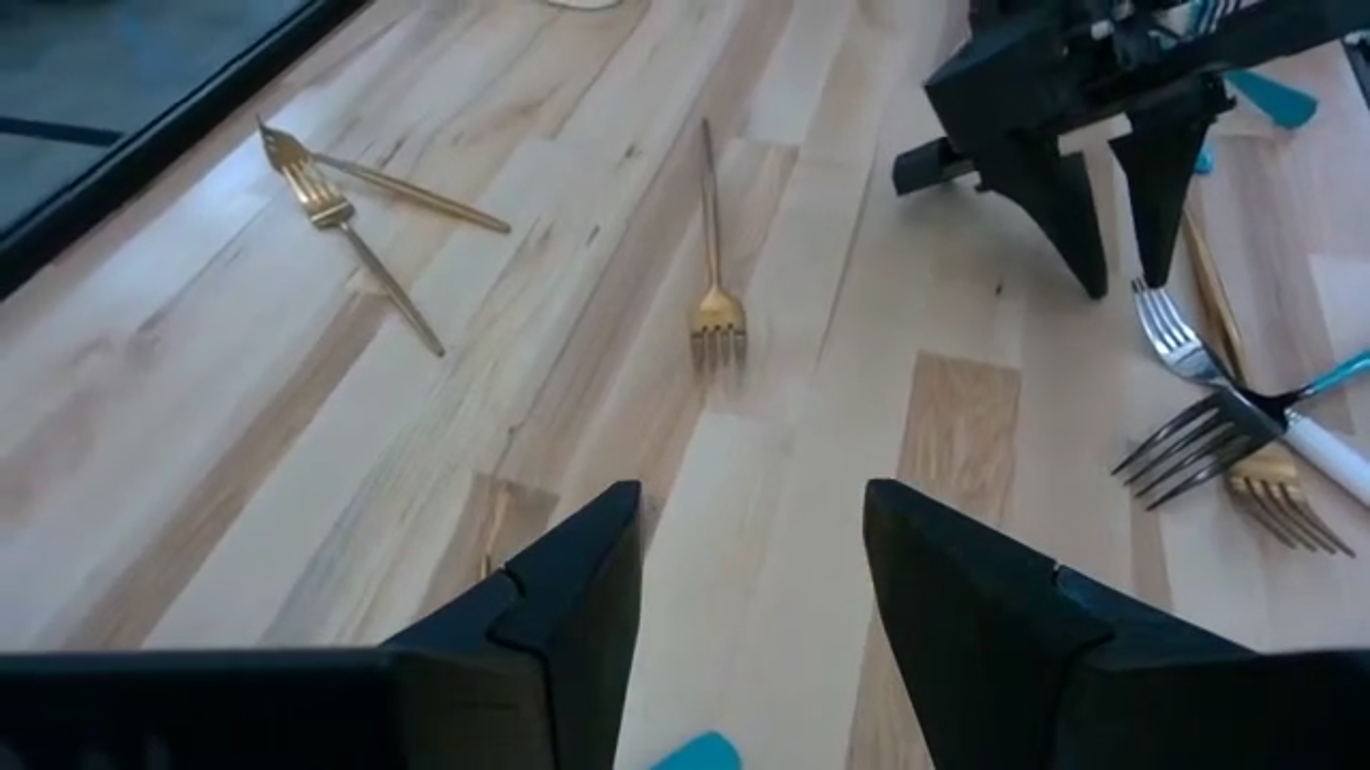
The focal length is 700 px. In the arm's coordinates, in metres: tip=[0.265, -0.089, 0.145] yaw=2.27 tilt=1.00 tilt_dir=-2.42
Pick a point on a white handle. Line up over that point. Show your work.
White handle: at (1323, 450)
Where the gripper would land: (742, 731)
Offset right in the picture ≈ 0.233 m
Offset up in the picture ≈ 0.095 m
Picture right, in the arm's axes = (cos(yaw), sin(yaw)) = (cos(2.27), sin(2.27)) = (-0.644, 0.765)
Picture up, in the arm's axes = (-sin(yaw), cos(yaw)) = (-0.765, -0.644)
Move = offset right · picture right + offset up · picture up = 0.233 · (-0.644, 0.765) + 0.095 · (-0.765, -0.644) = (-0.223, 0.117) m
Goal = tip + move = (0.265, -0.089) + (-0.223, 0.117) = (0.042, 0.028) m
Length of the move = √((-0.223)² + 0.117²) = 0.252 m
Lined up already (within 0.02 m)? 0.252 ≥ 0.02, so no
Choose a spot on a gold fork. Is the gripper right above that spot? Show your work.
Gold fork: at (330, 210)
Where the gripper would land: (742, 731)
Offset right in the picture ≈ -0.237 m
Offset up in the picture ≈ 0.292 m
Picture right, in the arm's axes = (cos(yaw), sin(yaw)) = (cos(2.27), sin(2.27)) = (-0.644, 0.765)
Picture up, in the arm's axes = (-sin(yaw), cos(yaw)) = (-0.765, -0.644)
Move = offset right · picture right + offset up · picture up = -0.237 · (-0.644, 0.765) + 0.292 · (-0.765, -0.644) = (-0.071, -0.369) m
Goal = tip + move = (0.265, -0.089) + (-0.071, -0.369) = (0.194, -0.458) m
Length of the move = √((-0.071)² + (-0.369)²) = 0.376 m
Lined up (within 0.02 m)? 0.376 ≥ 0.02, so no
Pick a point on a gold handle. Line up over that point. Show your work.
Gold handle: at (373, 264)
Where the gripper would land: (742, 731)
Offset right in the picture ≈ -0.196 m
Offset up in the picture ≈ 0.242 m
Picture right, in the arm's axes = (cos(yaw), sin(yaw)) = (cos(2.27), sin(2.27)) = (-0.644, 0.765)
Picture up, in the arm's axes = (-sin(yaw), cos(yaw)) = (-0.765, -0.644)
Move = offset right · picture right + offset up · picture up = -0.196 · (-0.644, 0.765) + 0.242 · (-0.765, -0.644) = (-0.059, -0.306) m
Goal = tip + move = (0.265, -0.089) + (-0.059, -0.306) = (0.206, -0.395) m
Length of the move = √((-0.059)² + (-0.306)²) = 0.312 m
Lined up already (within 0.02 m)? 0.312 ≥ 0.02, so no
